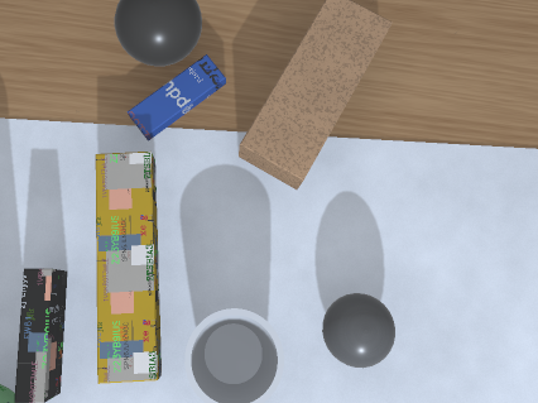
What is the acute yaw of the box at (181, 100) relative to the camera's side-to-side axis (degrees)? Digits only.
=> 38
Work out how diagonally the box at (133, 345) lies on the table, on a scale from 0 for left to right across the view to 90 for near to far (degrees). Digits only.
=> 86
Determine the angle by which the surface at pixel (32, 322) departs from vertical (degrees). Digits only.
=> 90
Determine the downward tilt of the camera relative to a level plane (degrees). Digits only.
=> 81
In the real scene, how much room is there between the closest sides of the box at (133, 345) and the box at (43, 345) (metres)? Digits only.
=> 0.023
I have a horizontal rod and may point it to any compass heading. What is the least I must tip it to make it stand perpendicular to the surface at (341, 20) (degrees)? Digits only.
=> 90
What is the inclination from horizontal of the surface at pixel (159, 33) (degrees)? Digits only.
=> 37
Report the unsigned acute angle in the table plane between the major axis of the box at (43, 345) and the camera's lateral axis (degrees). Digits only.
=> 90
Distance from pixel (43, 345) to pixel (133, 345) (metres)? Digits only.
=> 0.050
